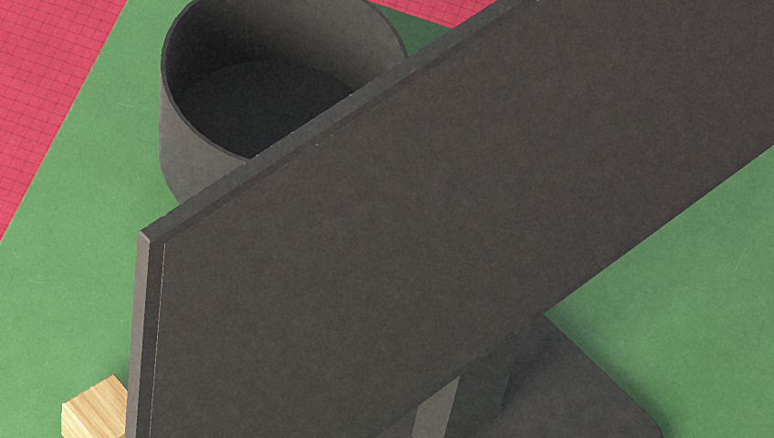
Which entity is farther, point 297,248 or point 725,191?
point 725,191

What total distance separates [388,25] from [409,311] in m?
0.399

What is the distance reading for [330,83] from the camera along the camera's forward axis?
6.007 feet

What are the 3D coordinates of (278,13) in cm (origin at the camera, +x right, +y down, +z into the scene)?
(-7.6, -14.5, 179.6)

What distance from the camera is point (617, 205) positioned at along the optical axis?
152.4cm

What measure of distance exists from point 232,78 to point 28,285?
0.744ft

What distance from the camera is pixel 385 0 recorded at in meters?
2.940

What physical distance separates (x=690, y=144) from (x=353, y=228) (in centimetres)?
34.9

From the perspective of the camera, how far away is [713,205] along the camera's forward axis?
1.813 metres

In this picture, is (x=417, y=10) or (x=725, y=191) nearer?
(x=725, y=191)

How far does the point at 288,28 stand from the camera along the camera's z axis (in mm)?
1809

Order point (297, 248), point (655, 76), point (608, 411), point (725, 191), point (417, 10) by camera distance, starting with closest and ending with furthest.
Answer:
point (297, 248) < point (655, 76) < point (608, 411) < point (725, 191) < point (417, 10)

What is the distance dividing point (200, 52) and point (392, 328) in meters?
0.456

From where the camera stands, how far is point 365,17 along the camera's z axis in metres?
1.769

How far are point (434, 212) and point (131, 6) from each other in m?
0.593

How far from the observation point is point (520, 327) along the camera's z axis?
1553 mm

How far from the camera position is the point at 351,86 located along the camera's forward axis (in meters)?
1.829

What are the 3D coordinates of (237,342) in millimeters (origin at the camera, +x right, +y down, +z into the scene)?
(-74, 61, 1256)

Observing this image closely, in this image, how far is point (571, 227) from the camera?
1.492 metres

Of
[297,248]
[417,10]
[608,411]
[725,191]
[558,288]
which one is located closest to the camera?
[297,248]

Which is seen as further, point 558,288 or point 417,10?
point 417,10

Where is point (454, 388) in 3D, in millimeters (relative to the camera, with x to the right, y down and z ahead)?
(42, 105, 1581)

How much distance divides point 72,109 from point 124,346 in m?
0.200
